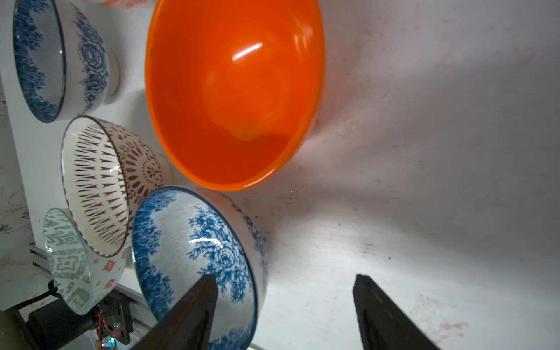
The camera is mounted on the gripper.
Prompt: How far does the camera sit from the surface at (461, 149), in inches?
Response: ~4.2 inches

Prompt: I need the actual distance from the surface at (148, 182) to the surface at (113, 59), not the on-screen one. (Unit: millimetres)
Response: ~159 millimetres

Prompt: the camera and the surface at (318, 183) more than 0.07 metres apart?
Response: Yes

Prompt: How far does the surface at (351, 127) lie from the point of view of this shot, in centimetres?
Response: ~12.7 centimetres

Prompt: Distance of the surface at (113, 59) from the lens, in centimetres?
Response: ~21.8 centimetres

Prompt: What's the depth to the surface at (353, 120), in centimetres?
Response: ~12.6 centimetres

